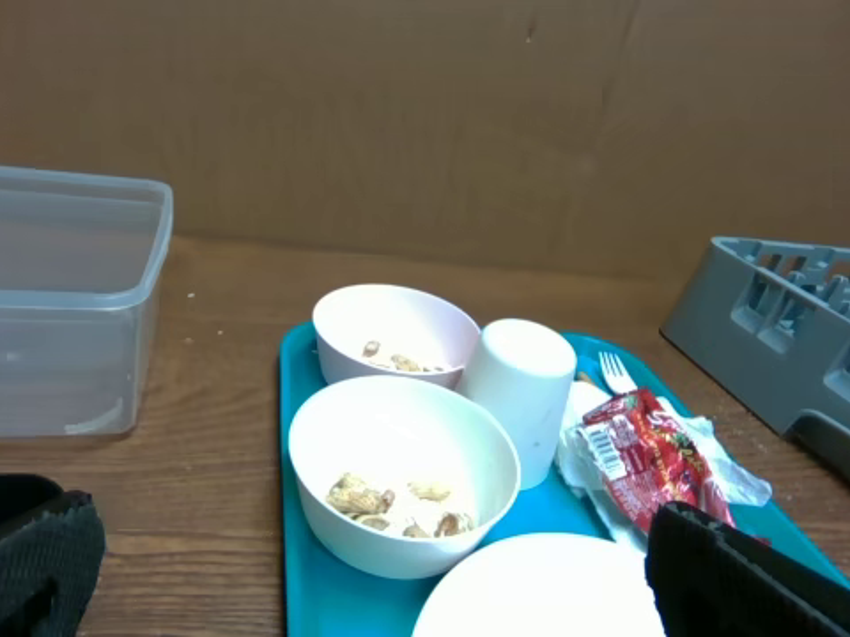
**Question:** Say whether the arm needs to shift left or right to align with the cup. Tell me briefly.
**Answer:** I'm going with right.

**Question:** The gripper must shift which way to line up with the fork, left or right? Tell me briefly.
**Answer:** Right, as far as I can tell.

**Question:** What advance is still needed to bring the fingertips level with the bowl near column 385, row 427? Tell me briefly.
**Answer:** 7.8 inches ahead.

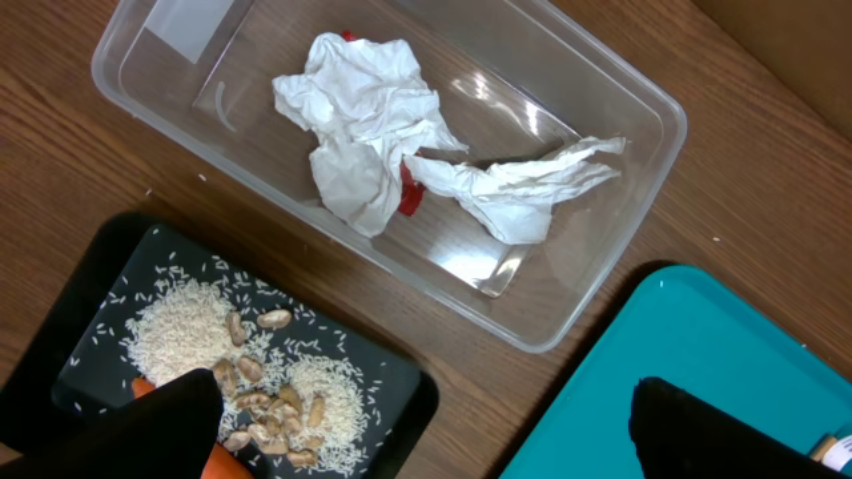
**Question:** Say whether the arm needs to shift left or right to align with the black tray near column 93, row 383. Tell me briefly.
**Answer:** I'm going with left.

**Question:** What advance is still needed to bring the fingertips level with the black tray? Tell me briefly.
**Answer:** 7.0 inches ahead.

